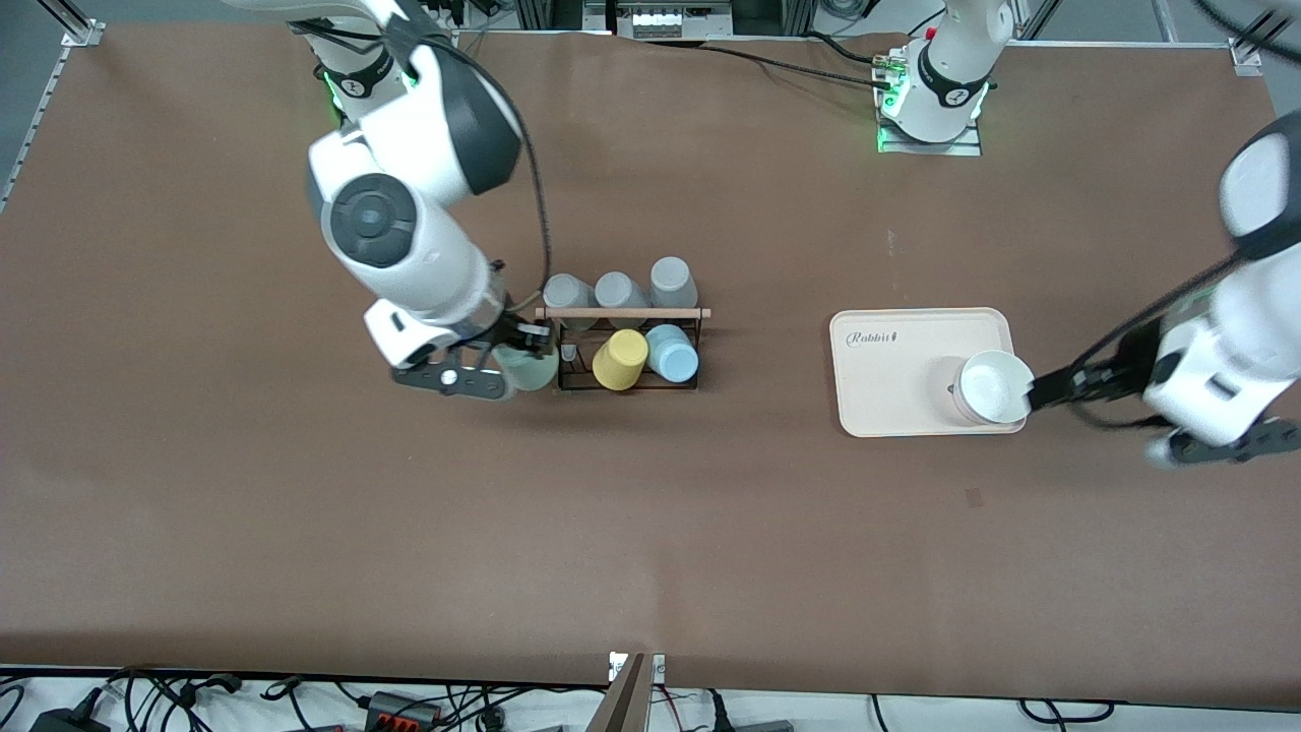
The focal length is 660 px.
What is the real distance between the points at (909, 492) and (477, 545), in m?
0.682
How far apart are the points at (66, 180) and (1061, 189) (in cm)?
185.8
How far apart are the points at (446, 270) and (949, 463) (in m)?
0.870
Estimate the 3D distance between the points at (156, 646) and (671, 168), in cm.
112.5
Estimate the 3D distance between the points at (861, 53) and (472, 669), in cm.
128.5
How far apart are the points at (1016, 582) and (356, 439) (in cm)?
105.9
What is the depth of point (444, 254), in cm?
51.3
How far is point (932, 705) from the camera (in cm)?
95.4
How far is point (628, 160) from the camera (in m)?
1.236
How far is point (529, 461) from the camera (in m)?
1.067
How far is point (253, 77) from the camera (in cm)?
131.2
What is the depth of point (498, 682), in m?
0.960
